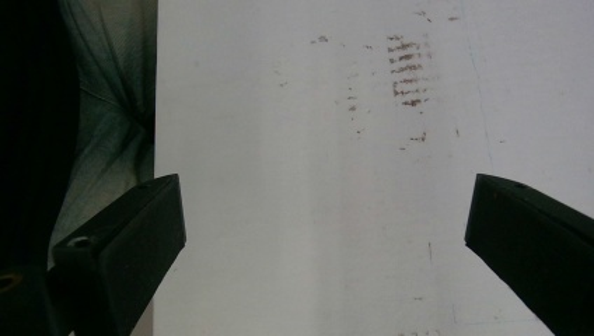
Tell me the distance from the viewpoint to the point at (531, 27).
28.3 cm
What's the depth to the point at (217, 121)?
28.2 cm
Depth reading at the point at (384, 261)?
25.5 cm
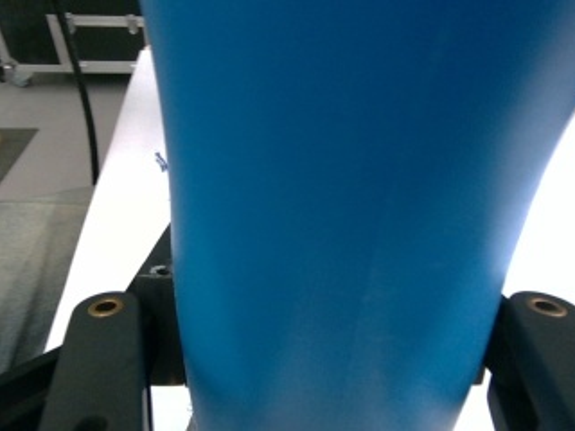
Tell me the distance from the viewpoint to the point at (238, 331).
6.0 cm
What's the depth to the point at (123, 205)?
27.9 cm
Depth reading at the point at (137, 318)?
6.9 cm
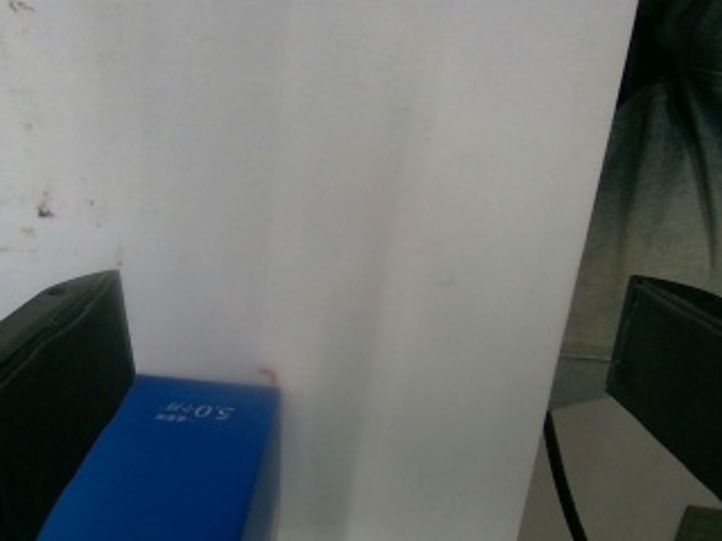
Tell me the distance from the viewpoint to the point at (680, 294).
8.1 cm
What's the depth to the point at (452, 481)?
27.3 cm
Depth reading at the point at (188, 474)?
18.5 cm
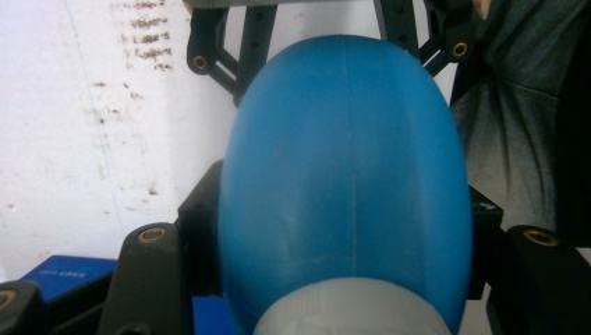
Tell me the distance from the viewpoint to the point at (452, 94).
44.7 cm
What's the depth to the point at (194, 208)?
7.8 cm
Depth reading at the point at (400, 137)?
6.8 cm
